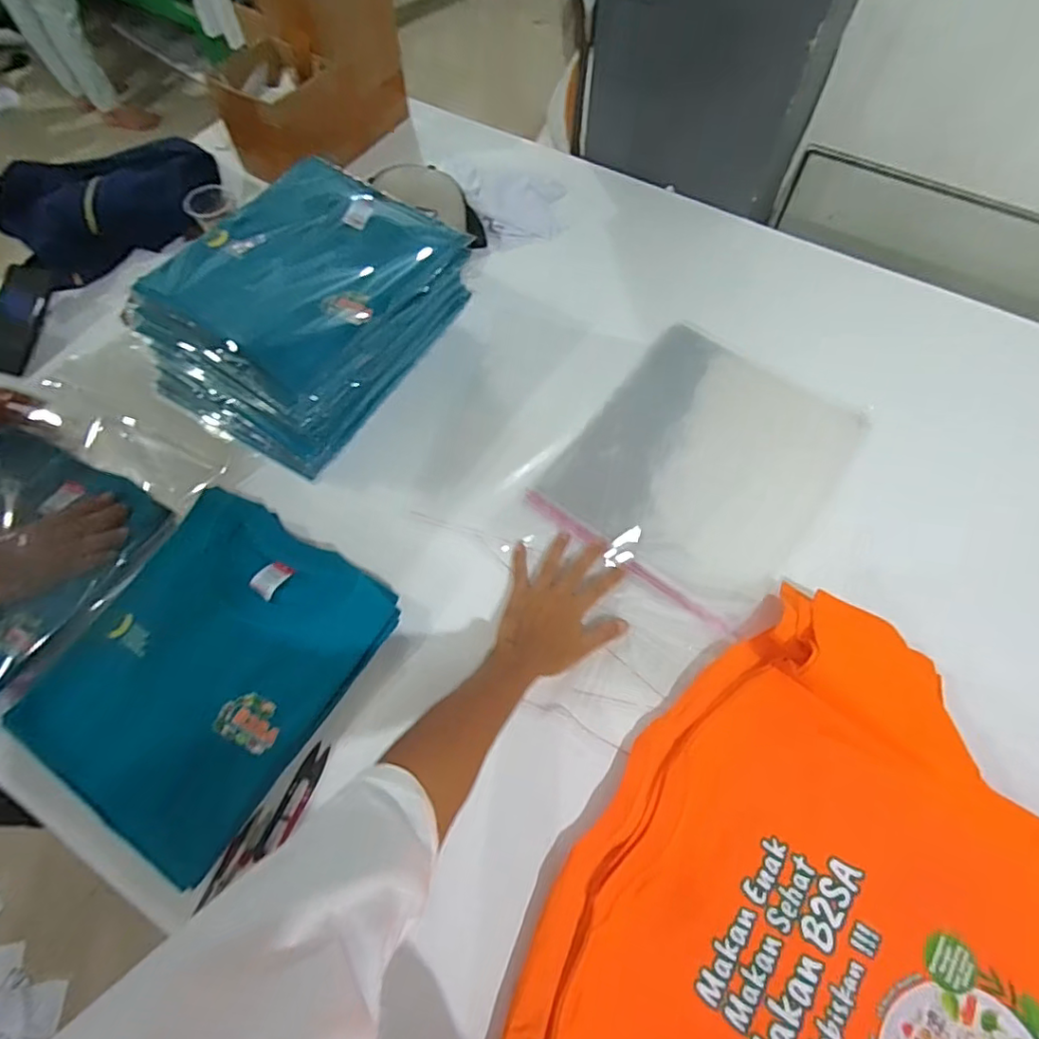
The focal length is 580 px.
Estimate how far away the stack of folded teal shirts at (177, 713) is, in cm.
63.9
